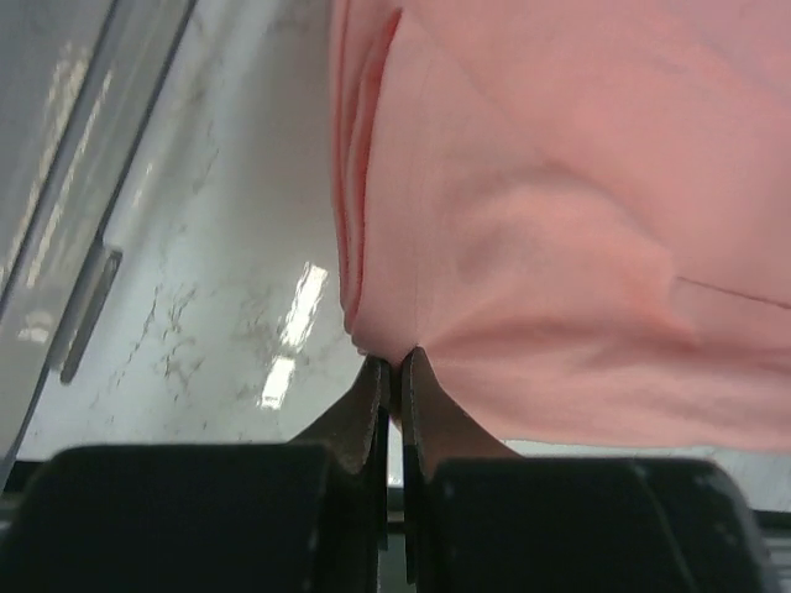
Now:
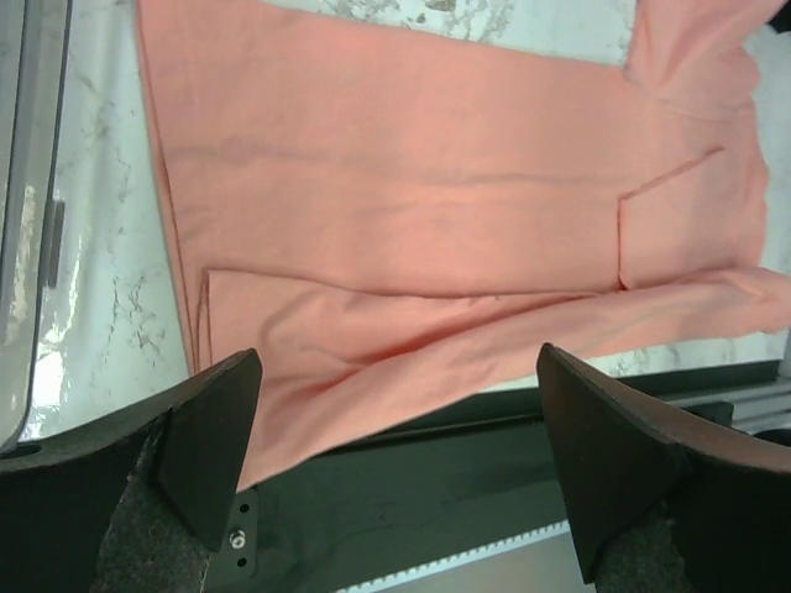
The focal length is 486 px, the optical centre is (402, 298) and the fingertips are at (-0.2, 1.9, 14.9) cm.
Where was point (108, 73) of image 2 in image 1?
[227, 18]
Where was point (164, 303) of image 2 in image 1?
[212, 328]
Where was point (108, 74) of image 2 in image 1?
[227, 19]
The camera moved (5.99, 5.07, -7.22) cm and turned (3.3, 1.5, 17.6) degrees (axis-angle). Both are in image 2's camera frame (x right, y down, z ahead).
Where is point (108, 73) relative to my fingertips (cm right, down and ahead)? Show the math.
Match in image 1: (227, 18)
Lens distortion: small
Without the rotation = (227, 18) rotated by (-3.3, -1.5, -17.6) degrees = (146, 117)
Shift in y = 117 - 73 = 44 px
Pixels from centre = 117 - 298 = -181 px
Depth = (focal length * move down - pixels from centre * move ahead) / shift = (486 * 5.07 - (-181) * (-7.22)) / 44 = (2464.02 - 1306.82) / 44 = 1157.2 / 44 = 26.3 cm
Right of the camera: about -16.1 cm
Down from the camera: about -12.4 cm
Offset = (right, down, depth) - fingertips = (-16.1, -12.4, 26.3) - (-0.2, 1.9, 14.9) = (-15.9, -14.3, 11.4) cm
Between the fingers? no
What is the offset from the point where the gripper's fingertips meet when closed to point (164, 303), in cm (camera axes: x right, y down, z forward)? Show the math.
Match in image 1: (212, 328)
Lens distortion: small
Without the rotation = (212, 328) rotated by (-3.3, -1.5, -17.6) degrees = (218, 415)
Shift in y = 415 - 303 = 112 px
Pixels from centre = 415 - 298 = 117 px
Depth = (focal length * move down - pixels from centre * move ahead) / shift = (486 * 5.07 - 117 * (-7.22)) / 112 = (2464.02 - (-844.74)) / 112 = 3308.76 / 112 = 29.5 cm
Right of the camera = (x - centre x) * depth / focal length = (164 - 402) * 29.5 / 486 = -14.4 cm
Down from the camera = (y - centre y) * depth / focal length = (303 - 298) * 29.5 / 486 = 0.3 cm
Offset = (right, down, depth) - fingertips = (-14.4, 0.3, 29.5) - (-0.2, 1.9, 14.9) = (-14.2, -1.6, 14.6) cm
Between the fingers? no
